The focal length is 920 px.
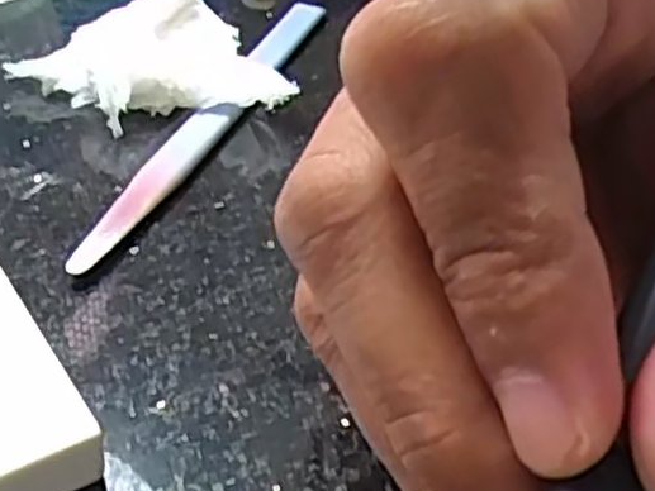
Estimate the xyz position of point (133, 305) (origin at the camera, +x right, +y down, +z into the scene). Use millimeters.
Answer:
(-36, 11, 169)

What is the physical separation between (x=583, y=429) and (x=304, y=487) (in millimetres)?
61

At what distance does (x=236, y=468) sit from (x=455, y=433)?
0.178ft

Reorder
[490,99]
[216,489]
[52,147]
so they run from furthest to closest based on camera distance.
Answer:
1. [52,147]
2. [216,489]
3. [490,99]

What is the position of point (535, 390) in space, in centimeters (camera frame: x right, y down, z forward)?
(2.0, 1.4, 9.1)

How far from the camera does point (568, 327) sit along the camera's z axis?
8.9 centimetres

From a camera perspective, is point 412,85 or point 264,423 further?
point 264,423

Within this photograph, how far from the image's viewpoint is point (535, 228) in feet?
0.292

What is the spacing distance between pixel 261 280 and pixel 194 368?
0.026 meters

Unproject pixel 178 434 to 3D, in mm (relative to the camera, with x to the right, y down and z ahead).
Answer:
(-24, 31, 146)

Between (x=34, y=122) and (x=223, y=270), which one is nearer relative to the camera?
(x=223, y=270)

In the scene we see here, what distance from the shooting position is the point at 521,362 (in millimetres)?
91

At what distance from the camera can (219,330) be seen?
0.548 ft

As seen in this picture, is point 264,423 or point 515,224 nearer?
point 515,224

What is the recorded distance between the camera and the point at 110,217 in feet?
0.599

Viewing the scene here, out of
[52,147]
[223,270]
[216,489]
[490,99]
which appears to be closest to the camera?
[490,99]

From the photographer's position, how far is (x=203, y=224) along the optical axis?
19.1 centimetres

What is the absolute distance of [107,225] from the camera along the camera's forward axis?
0.181 meters

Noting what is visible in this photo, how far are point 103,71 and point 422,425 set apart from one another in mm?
152

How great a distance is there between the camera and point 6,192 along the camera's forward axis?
7.66 inches

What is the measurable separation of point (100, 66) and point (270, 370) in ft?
0.330

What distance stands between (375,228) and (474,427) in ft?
0.077

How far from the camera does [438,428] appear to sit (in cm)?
9.8
